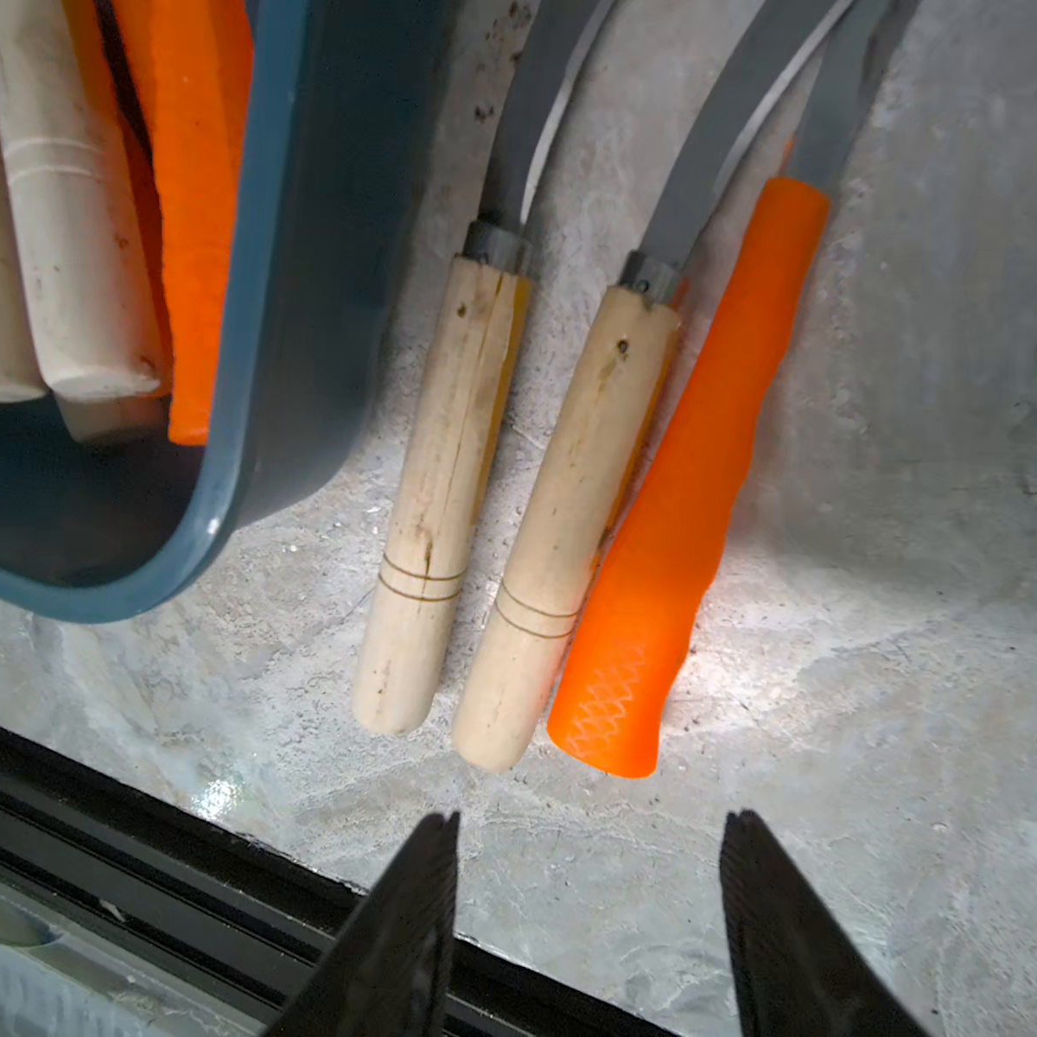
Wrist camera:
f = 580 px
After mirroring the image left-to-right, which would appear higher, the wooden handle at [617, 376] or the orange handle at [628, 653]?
the wooden handle
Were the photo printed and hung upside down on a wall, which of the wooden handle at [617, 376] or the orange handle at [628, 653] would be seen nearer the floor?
the wooden handle
